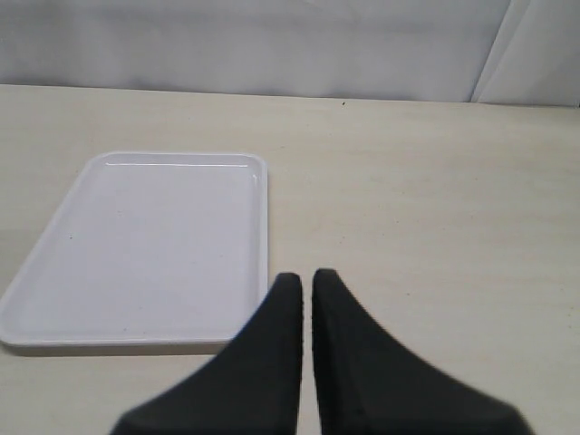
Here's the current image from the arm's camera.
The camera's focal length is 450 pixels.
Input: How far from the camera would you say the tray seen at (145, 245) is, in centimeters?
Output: 39.4
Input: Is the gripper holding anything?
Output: No, there is nothing between its fingers.
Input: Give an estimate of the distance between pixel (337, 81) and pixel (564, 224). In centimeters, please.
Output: 36.2
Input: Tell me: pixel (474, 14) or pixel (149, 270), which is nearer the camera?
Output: pixel (149, 270)
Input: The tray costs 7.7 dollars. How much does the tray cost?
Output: 7.7 dollars
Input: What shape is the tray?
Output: Rectangle with rounded corners
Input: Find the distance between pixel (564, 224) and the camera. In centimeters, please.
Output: 45.0
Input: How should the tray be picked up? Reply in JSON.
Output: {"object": "tray", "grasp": "grip the raised rim", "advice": "lift slowly and keep it level"}
